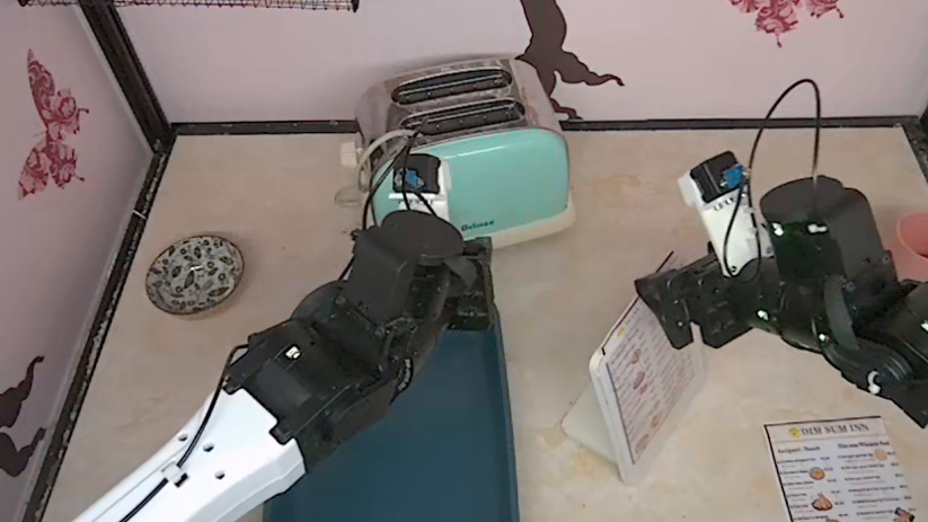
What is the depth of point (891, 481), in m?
0.894
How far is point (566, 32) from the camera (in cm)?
117.6
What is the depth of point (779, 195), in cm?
57.9
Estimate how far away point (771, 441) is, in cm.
91.8
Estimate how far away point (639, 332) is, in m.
0.800
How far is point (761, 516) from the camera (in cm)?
87.4
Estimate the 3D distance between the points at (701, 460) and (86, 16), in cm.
94.5
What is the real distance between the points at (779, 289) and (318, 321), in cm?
33.4
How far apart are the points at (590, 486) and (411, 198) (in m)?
0.449
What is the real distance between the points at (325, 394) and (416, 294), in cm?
8.5
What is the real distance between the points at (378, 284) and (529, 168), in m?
0.510
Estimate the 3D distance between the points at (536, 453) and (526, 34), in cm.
58.4
